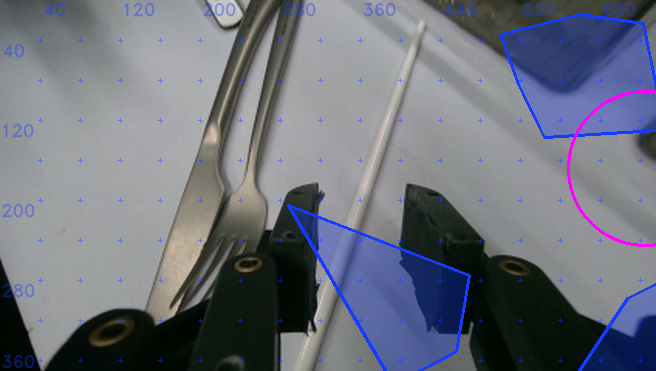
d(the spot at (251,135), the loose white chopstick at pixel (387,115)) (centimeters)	7.0
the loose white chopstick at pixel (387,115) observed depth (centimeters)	16.6
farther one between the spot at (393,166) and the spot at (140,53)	spot at (140,53)
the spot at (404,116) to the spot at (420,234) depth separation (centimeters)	7.9
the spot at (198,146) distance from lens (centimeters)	17.7
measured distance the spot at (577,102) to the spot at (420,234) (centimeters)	12.5
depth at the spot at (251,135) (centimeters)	17.4
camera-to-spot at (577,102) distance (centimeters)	15.4
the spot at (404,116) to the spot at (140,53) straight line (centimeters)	16.9
